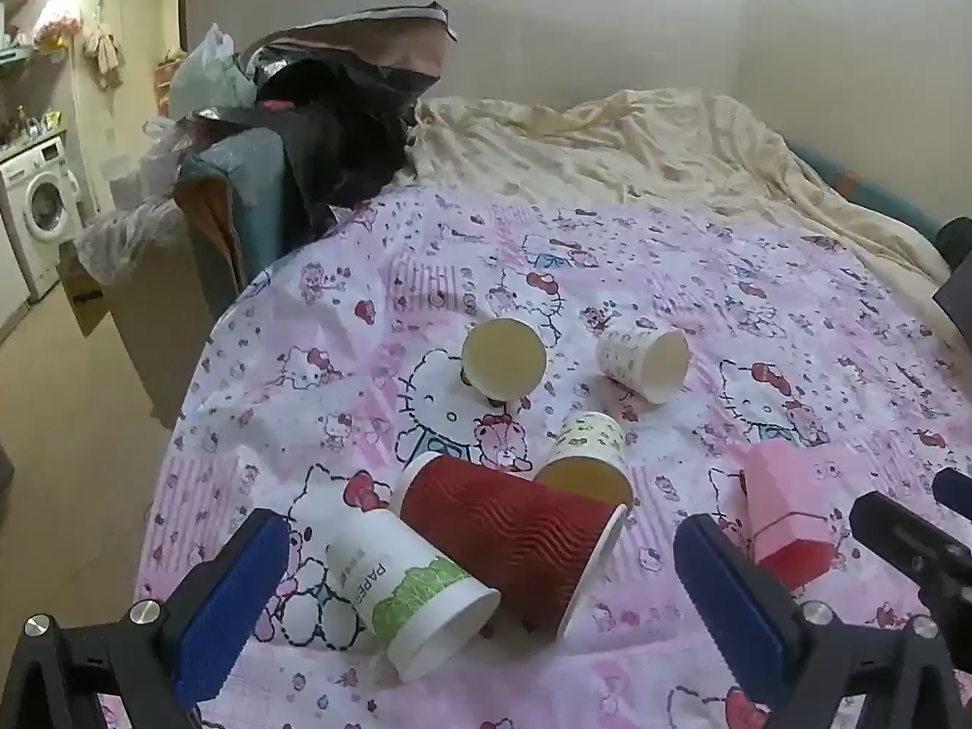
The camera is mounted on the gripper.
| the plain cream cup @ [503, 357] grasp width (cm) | 7.1 |
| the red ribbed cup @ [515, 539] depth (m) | 0.228 |
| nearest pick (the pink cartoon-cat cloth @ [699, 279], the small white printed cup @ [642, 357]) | small white printed cup |
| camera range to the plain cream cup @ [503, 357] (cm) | 37.5 |
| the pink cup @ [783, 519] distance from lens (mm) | 261 |
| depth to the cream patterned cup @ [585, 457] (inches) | 10.9 |
